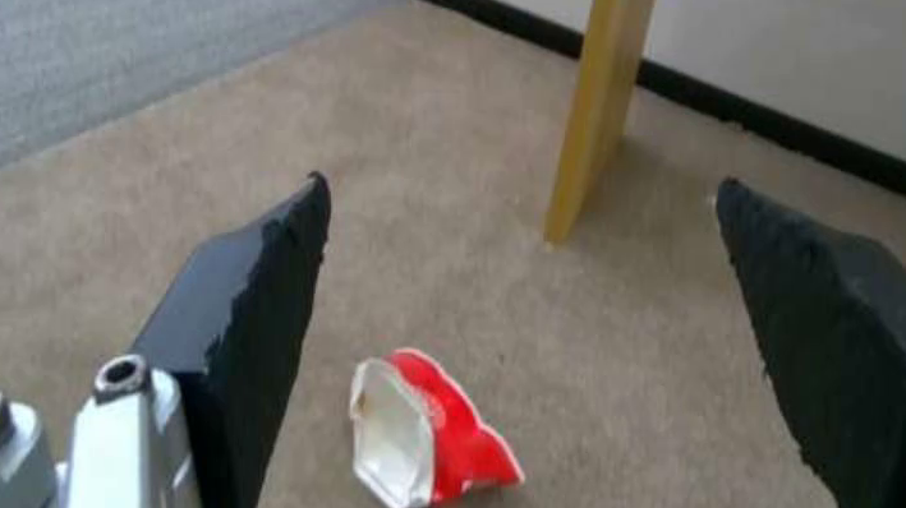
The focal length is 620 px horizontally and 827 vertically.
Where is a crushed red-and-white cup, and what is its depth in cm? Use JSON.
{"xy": [428, 449], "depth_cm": 45.4}
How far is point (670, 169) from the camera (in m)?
1.042
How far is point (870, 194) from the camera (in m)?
1.127
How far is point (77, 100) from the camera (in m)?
0.831
